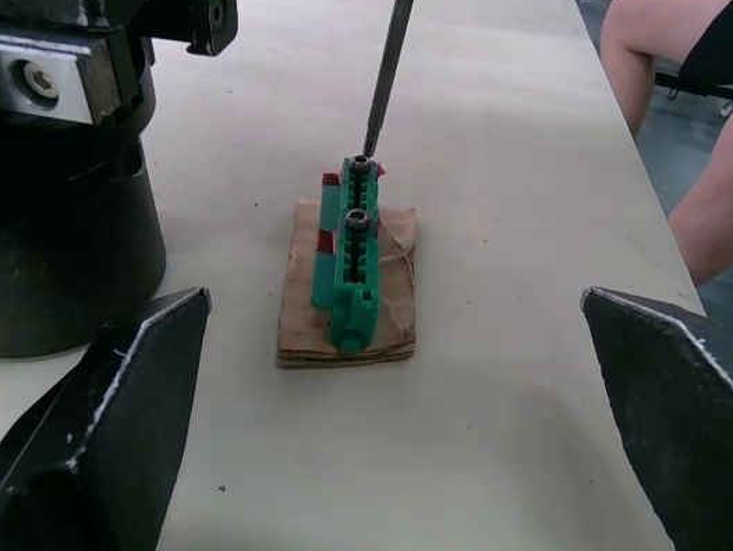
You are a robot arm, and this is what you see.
> What distance is the small green-and-brown rectangular block seen at column 351, row 262 from the camera at? In inches, please. Just the number.
4.4
> Please give distance of the surface at column 422, row 239 from the small green-and-brown rectangular block seen at column 351, row 262. In inches, please. Just the number.
1.3
> How far does the camera sit from the surface at column 165, row 504? In inches, please. Just the number.
2.9
> Compute the norm of the vector from the surface at column 183, row 463 to the surface at column 303, row 534. In inches, please. Just the number.
0.9
> Give me the depth of the surface at column 183, row 463. In inches, please. Just the number.
3.6
